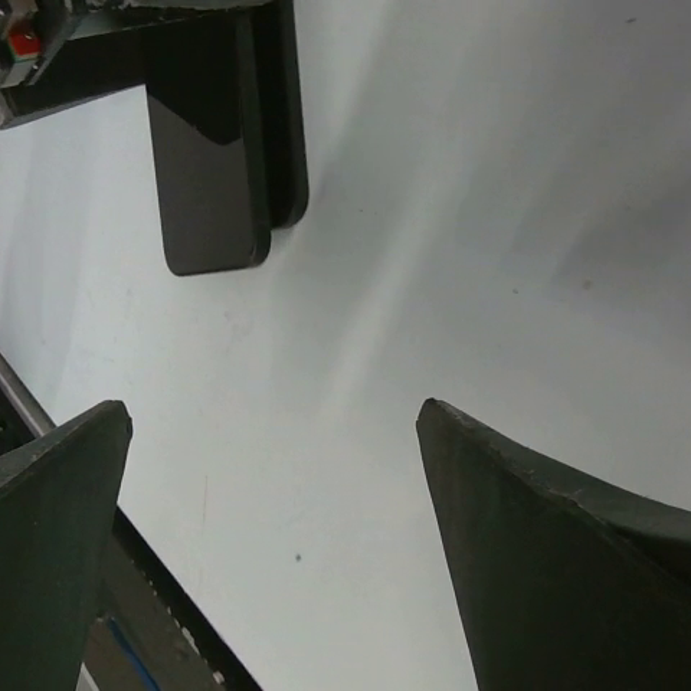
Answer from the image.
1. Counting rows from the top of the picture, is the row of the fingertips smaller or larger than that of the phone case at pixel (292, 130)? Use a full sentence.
The row number is larger for the fingertips.
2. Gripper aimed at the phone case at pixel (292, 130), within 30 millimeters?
Yep
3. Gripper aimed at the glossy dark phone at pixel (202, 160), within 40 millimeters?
Yep
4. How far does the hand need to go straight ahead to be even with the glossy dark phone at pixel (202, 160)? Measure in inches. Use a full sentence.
The gripper's remaining advance to be level with the glossy dark phone at pixel (202, 160) is 4.8 inches.
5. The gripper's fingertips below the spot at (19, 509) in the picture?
Nope.
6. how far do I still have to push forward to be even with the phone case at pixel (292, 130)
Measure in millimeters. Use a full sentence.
The remaining forward travel before the fingers are even with the phone case at pixel (292, 130) is 118 millimeters.
